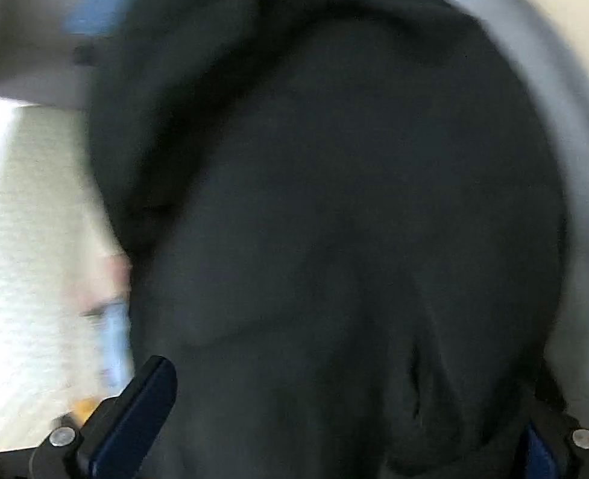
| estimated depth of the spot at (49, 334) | 36.5 in |
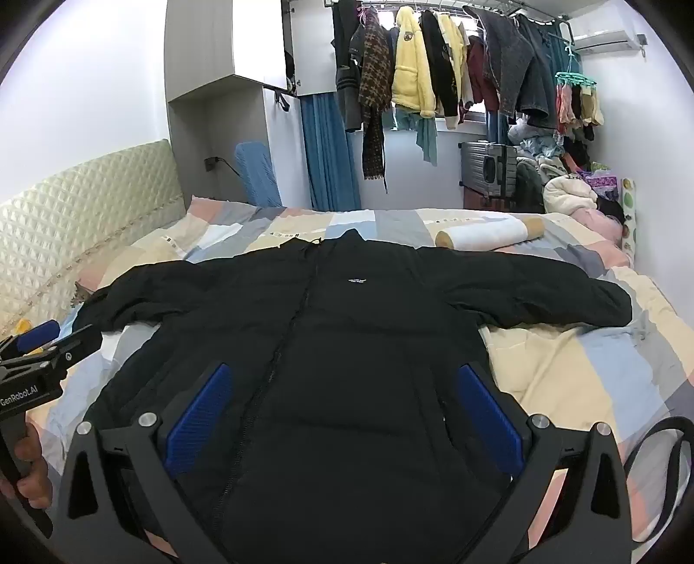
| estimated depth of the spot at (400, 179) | 88.0 in |
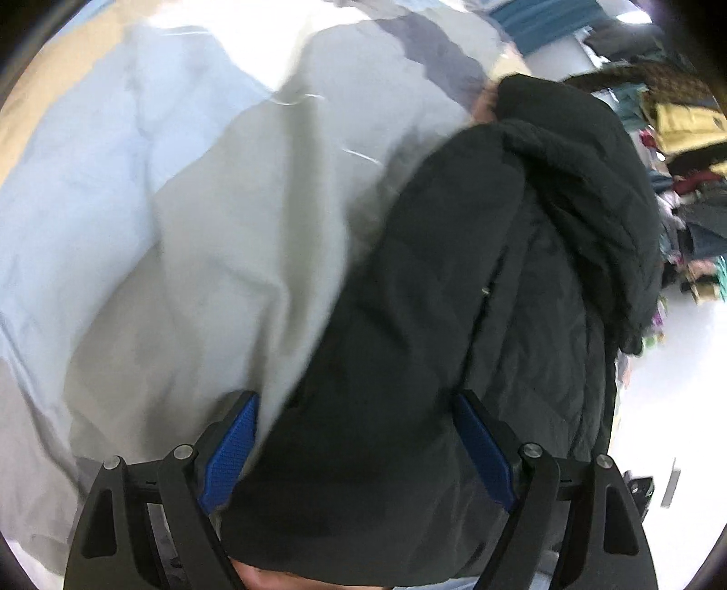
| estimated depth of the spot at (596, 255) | 8.5 in |
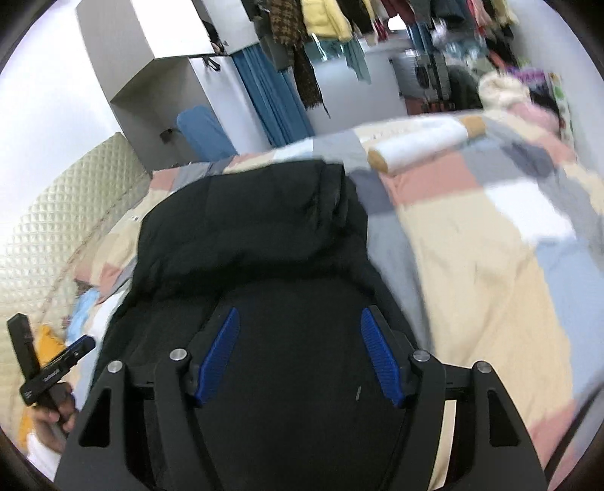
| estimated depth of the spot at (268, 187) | 12.1 in |
